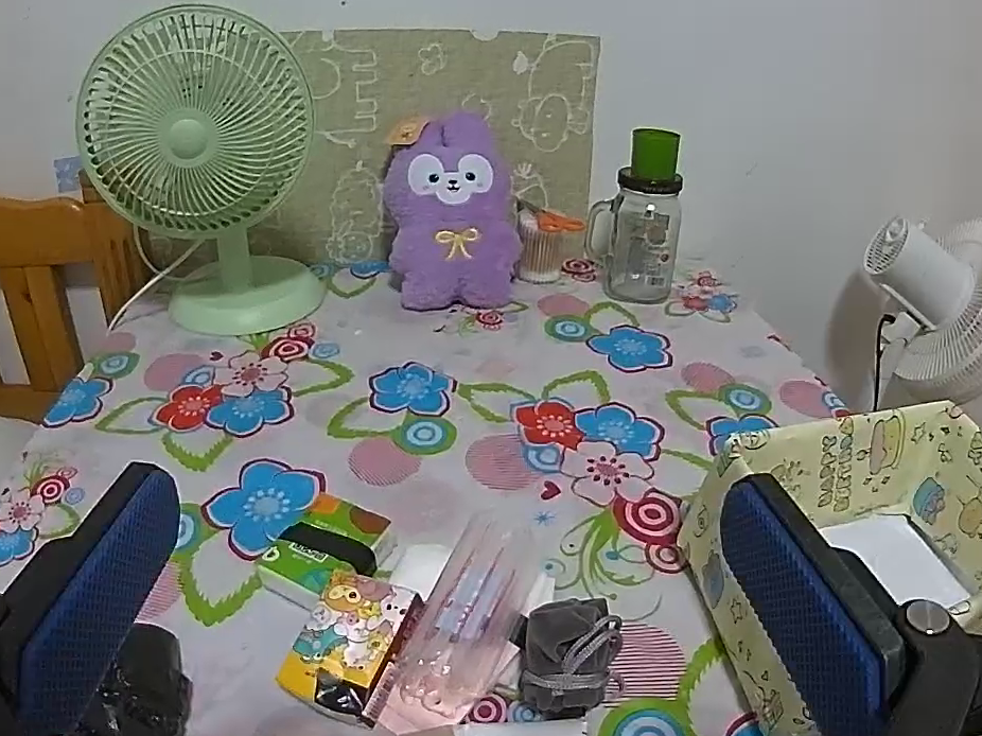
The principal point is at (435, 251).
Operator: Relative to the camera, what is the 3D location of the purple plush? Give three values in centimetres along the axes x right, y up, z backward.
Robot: (0.2, 10.3, -68.8)
